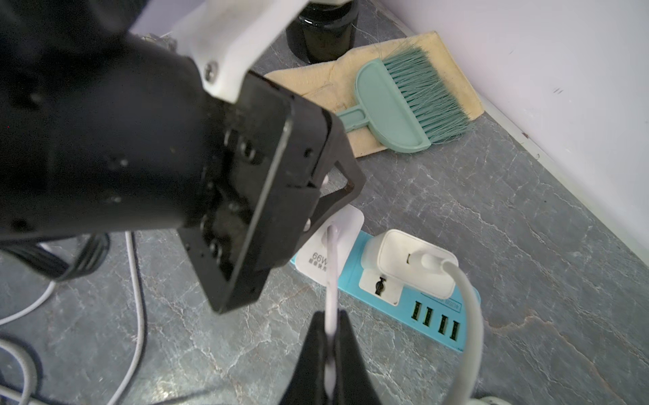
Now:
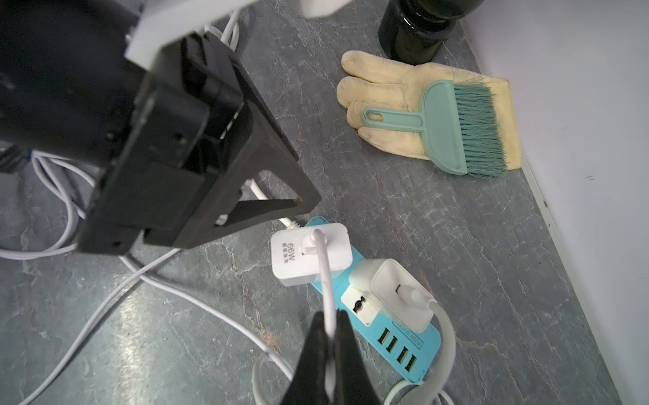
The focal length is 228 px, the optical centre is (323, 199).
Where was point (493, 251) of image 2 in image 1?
[491, 213]
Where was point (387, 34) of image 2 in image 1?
[297, 42]
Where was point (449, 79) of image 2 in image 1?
[375, 58]
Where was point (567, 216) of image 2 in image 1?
[552, 138]
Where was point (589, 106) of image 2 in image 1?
[525, 20]
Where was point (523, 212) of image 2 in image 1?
[505, 156]
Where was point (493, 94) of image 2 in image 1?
[426, 52]
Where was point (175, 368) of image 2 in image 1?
out of view
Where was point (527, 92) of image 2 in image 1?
[459, 34]
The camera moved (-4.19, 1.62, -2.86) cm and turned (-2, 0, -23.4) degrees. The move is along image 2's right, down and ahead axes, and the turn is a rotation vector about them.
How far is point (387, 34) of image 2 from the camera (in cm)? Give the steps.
Same point in image 1: (297, 42)
Lens distortion: small, but non-square pixels can throw off triangulation
Depth by eye ≈ 30.2 cm
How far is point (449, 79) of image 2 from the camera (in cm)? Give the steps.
Same point in image 1: (375, 58)
Lens distortion: small, but non-square pixels can throw off triangulation
Depth by eye ≈ 31.2 cm
